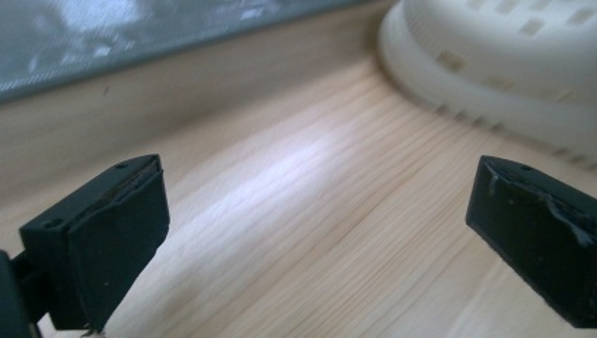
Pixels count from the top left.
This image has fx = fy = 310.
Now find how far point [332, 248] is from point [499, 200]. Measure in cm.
9.4 centimetres.
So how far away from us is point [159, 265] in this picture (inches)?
5.3 inches.
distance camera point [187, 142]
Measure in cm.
16.5 centimetres.
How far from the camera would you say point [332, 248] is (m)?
0.158 metres.
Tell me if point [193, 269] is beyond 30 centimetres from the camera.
No.
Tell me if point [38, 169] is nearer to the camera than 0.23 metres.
Yes.
